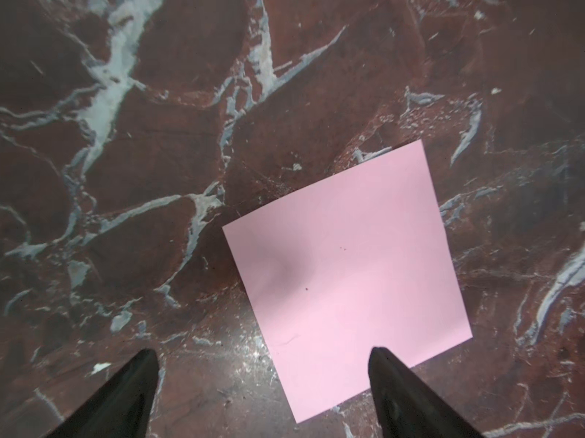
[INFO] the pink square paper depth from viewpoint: 14.1 centimetres
